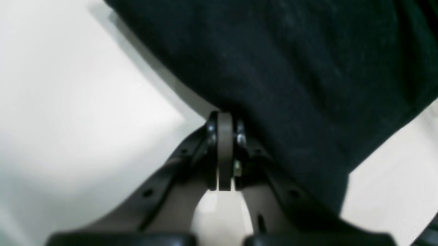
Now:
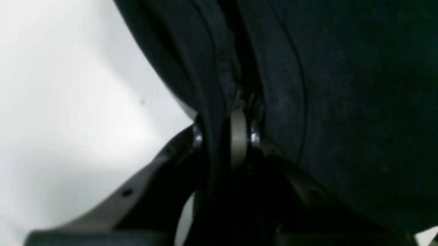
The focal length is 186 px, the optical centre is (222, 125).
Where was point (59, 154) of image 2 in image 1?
[65, 57]
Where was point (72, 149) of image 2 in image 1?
[81, 56]
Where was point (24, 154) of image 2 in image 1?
[23, 46]
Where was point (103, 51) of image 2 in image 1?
out of view
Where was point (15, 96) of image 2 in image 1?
out of view
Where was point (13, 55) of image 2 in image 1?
out of view
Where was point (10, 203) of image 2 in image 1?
out of view
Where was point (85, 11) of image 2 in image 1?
out of view
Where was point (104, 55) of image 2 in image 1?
out of view
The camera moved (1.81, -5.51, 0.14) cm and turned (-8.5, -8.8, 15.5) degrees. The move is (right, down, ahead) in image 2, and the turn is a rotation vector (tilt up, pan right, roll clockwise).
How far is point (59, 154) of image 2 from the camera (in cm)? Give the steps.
Same point in image 1: (65, 57)
Lens distortion: small
Without the rotation = (65, 57) rotated by (8.5, 8.8, -15.5) degrees = (88, 73)
Shift in y = 73 − 154 = -81 px
Pixels from centre = 73 − 125 = -52 px
Depth = (focal length × move down − pixels from centre × move ahead) ÷ shift = (186 × (-5.51) − (-52) × 0.14) ÷ (-81) = (-1024.86 − (-7.28)) ÷ (-81) = -1017.58 ÷ (-81) = 12.6 cm
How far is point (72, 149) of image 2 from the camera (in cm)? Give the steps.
Same point in image 1: (81, 56)
Lens distortion: small
Without the rotation = (81, 56) rotated by (8.5, 8.8, -15.5) degrees = (100, 68)
Shift in y = 68 − 149 = -81 px
Pixels from centre = 68 − 125 = -57 px
Depth = (focal length × move down − pixels from centre × move ahead) ÷ shift = (186 × (-5.51) − (-57) × 0.14) ÷ (-81) = (-1024.86 − (-7.98)) ÷ (-81) = -1016.88 ÷ (-81) = 12.6 cm
